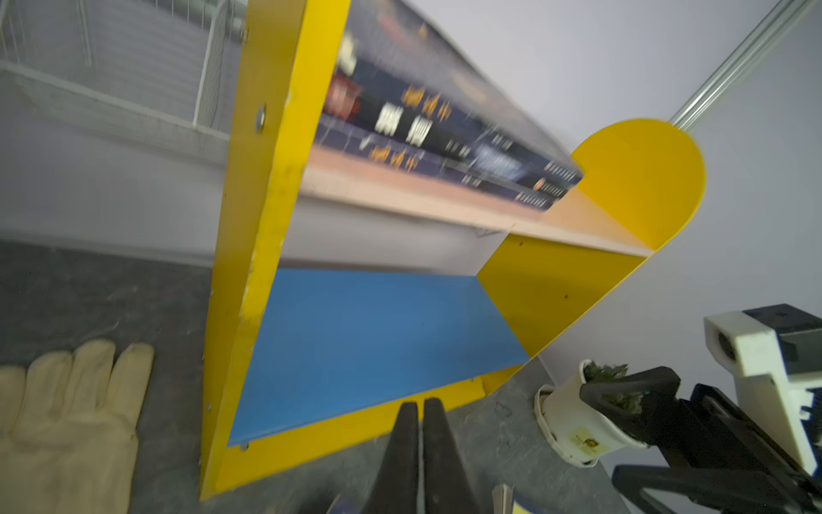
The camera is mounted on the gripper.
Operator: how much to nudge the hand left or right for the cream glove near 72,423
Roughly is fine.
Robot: It comes to 36 centimeters left.
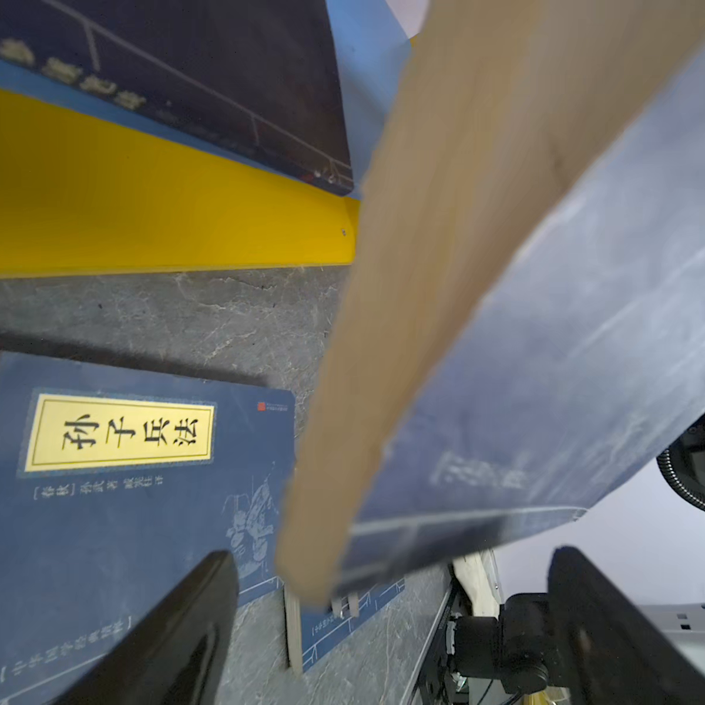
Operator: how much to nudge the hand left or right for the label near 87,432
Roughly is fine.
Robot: It comes to 14 centimeters left.
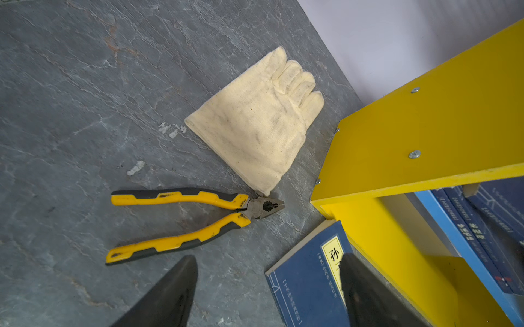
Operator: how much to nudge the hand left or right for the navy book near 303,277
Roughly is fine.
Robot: It comes to 5 centimeters right.
